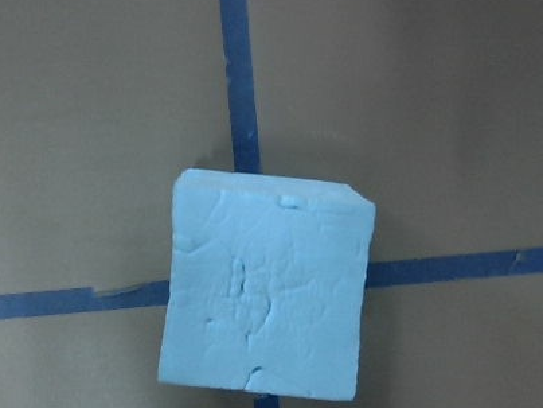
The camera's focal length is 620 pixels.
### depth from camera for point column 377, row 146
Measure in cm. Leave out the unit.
23.7

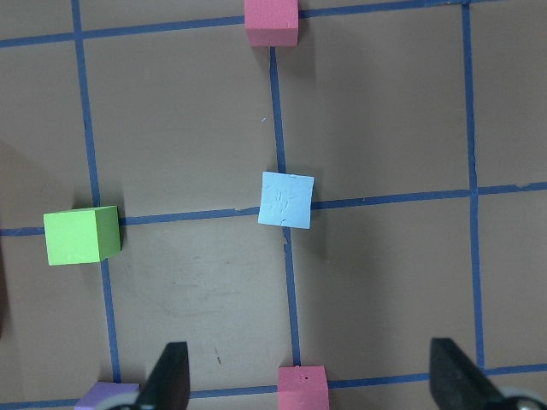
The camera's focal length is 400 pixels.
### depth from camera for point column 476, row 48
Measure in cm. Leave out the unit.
49.0

